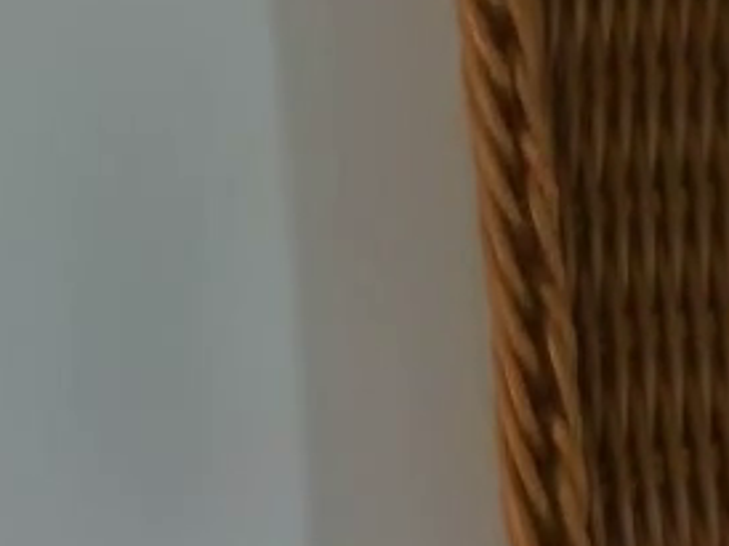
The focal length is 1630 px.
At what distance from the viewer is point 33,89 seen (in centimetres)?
34.0

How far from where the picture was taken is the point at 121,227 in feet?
1.11

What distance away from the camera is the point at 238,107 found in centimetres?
34.7

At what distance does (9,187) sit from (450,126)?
0.313 ft

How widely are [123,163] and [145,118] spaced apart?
1.1 centimetres

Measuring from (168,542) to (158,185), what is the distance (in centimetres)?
7.4

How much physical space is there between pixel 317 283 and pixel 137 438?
0.05 m

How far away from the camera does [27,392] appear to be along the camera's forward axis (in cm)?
32.6

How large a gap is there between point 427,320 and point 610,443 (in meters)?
0.04

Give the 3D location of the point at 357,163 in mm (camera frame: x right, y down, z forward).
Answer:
(-1, -23, 349)

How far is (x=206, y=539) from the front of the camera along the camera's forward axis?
1.072ft

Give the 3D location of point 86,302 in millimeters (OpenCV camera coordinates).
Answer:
(-57, 6, 333)

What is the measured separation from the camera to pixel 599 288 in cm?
33.7

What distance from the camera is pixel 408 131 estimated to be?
353mm

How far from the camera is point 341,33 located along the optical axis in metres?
0.35

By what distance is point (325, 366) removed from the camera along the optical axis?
33.9 cm

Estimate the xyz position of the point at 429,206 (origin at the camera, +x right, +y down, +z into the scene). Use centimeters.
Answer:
(1.4, -1.4, 35.0)

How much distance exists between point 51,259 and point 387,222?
0.234 ft
